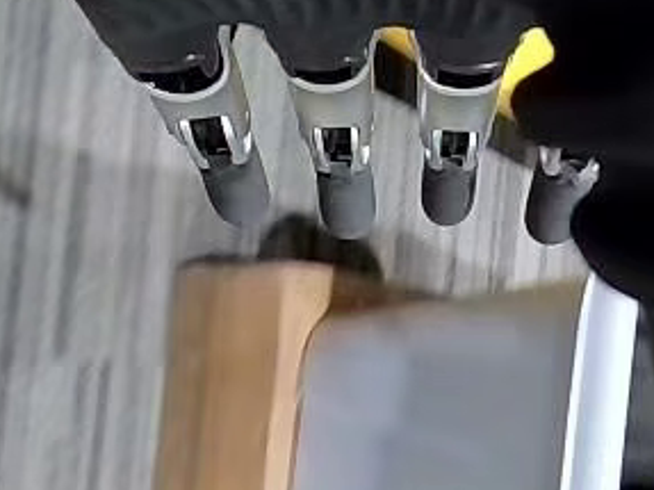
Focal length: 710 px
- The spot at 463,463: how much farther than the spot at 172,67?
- about 30.5 cm
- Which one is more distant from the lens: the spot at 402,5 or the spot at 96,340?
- the spot at 96,340
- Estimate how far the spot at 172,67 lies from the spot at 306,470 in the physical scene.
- about 46.8 cm
